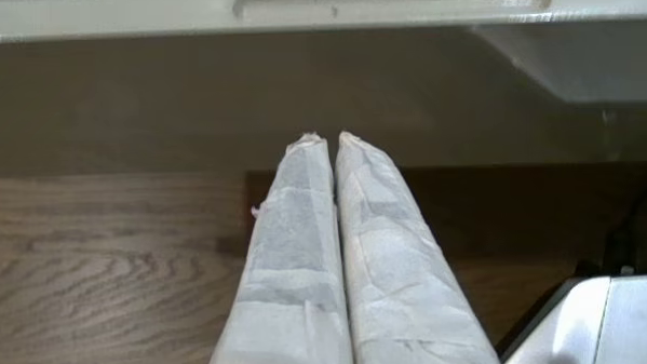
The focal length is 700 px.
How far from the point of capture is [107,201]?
2.798 ft

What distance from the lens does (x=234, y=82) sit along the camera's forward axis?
32.3 cm

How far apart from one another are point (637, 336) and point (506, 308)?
0.804ft

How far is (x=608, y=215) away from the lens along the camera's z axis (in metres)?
0.86

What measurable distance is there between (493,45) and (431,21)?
3.6 centimetres

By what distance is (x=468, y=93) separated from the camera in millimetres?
348

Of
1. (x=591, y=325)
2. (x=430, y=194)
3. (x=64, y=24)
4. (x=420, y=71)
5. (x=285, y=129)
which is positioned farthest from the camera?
(x=430, y=194)

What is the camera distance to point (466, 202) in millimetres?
862

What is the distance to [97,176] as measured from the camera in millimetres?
860

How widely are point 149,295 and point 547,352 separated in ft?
1.51

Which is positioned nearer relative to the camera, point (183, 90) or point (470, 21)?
point (470, 21)

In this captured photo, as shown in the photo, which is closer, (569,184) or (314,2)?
(314,2)

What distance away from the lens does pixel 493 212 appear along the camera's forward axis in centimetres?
85.9

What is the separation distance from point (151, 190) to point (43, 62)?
0.58 meters

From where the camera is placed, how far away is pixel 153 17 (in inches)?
10.71

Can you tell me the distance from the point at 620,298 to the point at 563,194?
0.914 ft

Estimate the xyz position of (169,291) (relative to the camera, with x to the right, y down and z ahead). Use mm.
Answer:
(-188, 132, 832)

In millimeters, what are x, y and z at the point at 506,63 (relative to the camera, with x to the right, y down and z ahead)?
(79, -52, 315)

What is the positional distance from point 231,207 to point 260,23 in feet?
1.97

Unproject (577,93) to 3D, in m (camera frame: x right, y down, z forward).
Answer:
(0.123, -0.043, 0.354)

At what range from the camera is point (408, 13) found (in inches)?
10.85

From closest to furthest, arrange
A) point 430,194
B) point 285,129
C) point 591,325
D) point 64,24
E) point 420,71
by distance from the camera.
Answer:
1. point 64,24
2. point 420,71
3. point 285,129
4. point 591,325
5. point 430,194

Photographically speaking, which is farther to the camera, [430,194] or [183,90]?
[430,194]
